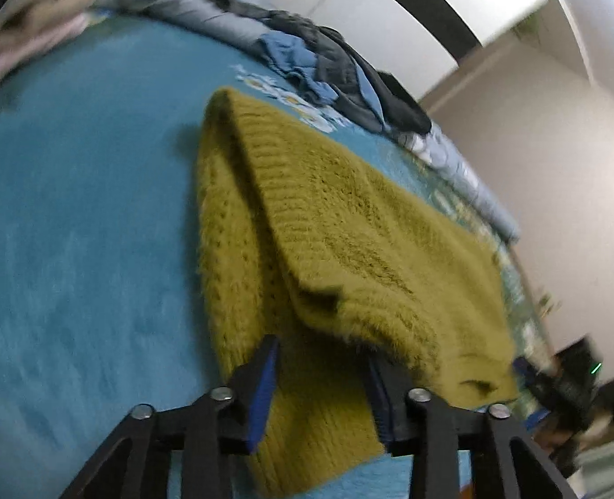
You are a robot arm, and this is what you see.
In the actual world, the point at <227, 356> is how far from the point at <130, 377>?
0.045 metres

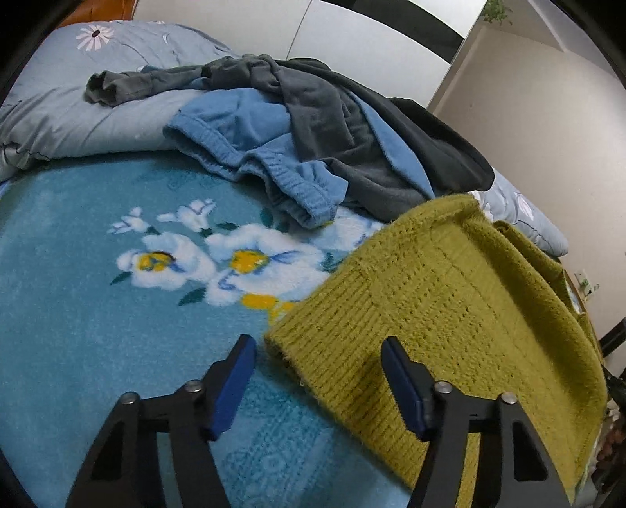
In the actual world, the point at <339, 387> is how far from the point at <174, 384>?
0.084 metres

